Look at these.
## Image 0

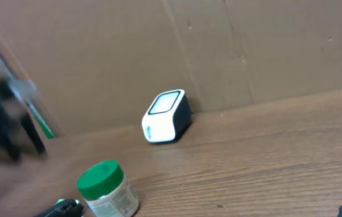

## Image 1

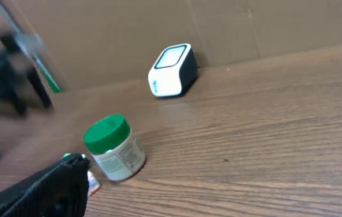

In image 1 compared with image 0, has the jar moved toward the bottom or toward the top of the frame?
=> toward the top
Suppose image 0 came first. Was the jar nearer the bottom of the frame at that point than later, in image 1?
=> yes
